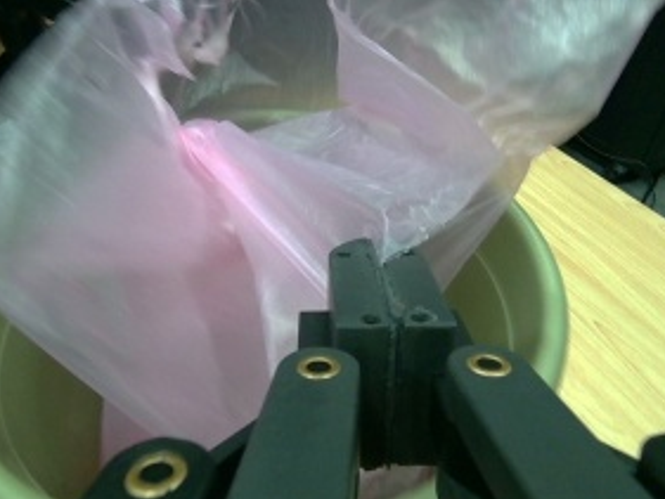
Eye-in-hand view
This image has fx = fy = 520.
The bin located at <538, 303> is at a depth of 17.7 centimetres.
Measured from the camera, the point at <46, 407> is 19.7 centimetres away.
In this image, the depth of the point at <609, 299> is roughly 44.9 centimetres.
How much farther the point at <616, 315> is than the point at <453, 322> from the camera: 35.7 centimetres.
